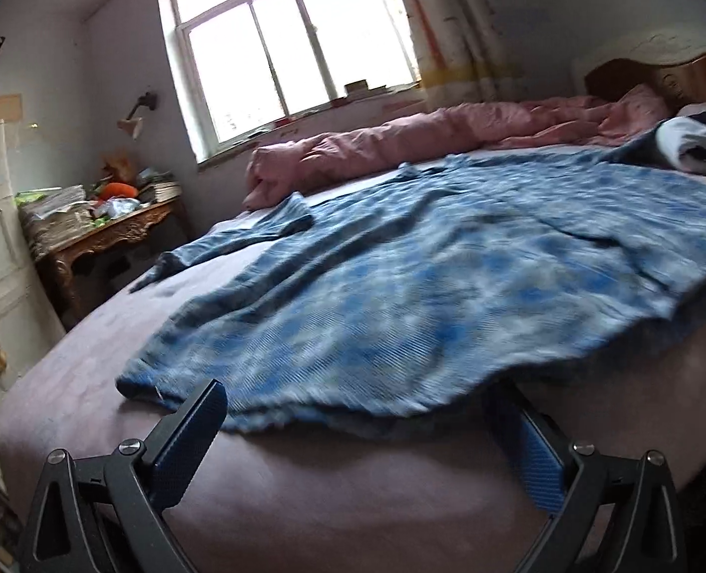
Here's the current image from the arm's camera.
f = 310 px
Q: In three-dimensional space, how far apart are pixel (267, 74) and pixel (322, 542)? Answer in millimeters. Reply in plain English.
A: distance from pixel (267, 74) to pixel (322, 542) is roughly 1841 millimetres
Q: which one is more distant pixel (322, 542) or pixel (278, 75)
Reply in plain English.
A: From the camera's viewpoint, the farther of pixel (322, 542) and pixel (278, 75) is pixel (278, 75).
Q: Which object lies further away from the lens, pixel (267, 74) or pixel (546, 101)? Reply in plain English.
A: Depth comparison of pixel (267, 74) and pixel (546, 101): the farther is pixel (267, 74).
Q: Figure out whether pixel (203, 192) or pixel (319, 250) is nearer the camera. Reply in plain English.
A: Of pixel (319, 250) and pixel (203, 192), the shallower in depth is pixel (319, 250).
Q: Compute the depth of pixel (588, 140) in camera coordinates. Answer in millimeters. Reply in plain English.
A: The estimated depth of pixel (588, 140) from the camera is 671 millimetres.
